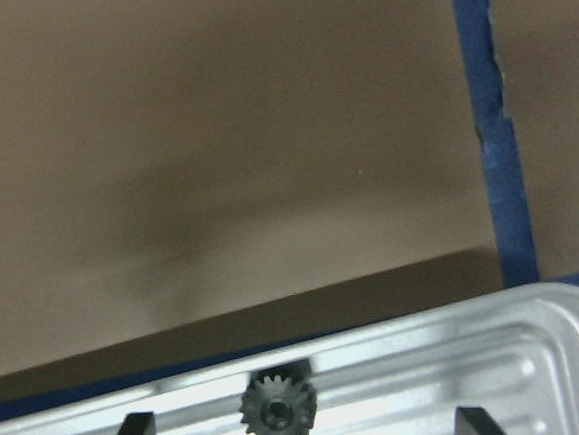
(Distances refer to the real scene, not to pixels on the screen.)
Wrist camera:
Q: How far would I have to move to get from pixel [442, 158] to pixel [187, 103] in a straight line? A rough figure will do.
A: about 73 mm
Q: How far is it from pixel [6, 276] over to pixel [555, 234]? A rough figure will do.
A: about 163 mm
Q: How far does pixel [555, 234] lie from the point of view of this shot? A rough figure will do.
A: about 159 mm
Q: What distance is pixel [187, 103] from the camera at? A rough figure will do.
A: about 155 mm
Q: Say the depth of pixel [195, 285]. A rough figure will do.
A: about 164 mm
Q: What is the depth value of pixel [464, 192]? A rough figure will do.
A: about 158 mm
